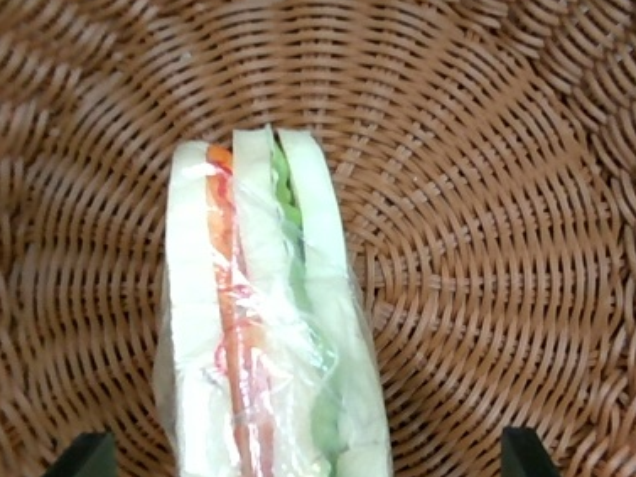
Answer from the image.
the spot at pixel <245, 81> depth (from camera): 232 mm
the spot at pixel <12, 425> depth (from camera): 234 mm
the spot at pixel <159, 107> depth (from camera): 232 mm
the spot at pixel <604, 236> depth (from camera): 230 mm
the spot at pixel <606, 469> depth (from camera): 222 mm
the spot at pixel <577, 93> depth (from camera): 222 mm
